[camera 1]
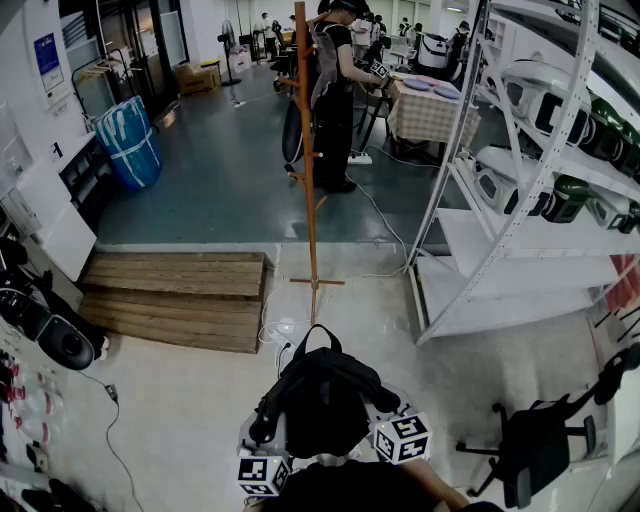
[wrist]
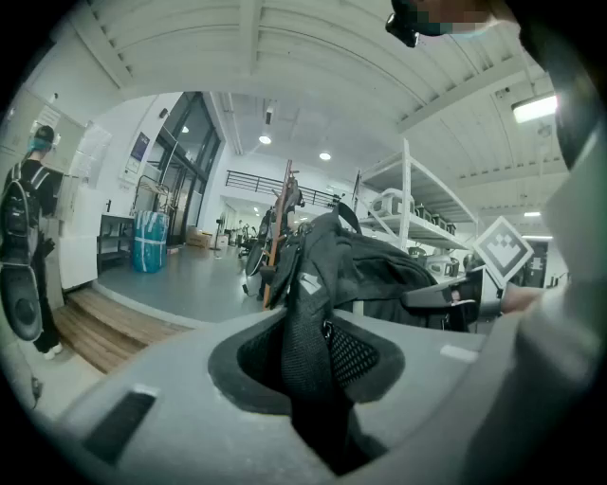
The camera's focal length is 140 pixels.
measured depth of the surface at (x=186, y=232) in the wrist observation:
13.4 ft
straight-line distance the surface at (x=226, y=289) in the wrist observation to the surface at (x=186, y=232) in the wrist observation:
12.1 ft
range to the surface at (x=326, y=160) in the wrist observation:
21.8 ft
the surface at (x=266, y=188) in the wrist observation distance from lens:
21.5 ft
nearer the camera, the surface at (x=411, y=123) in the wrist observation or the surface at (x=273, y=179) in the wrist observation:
the surface at (x=411, y=123) in the wrist observation
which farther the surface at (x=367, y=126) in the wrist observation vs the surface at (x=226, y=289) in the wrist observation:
the surface at (x=226, y=289) in the wrist observation
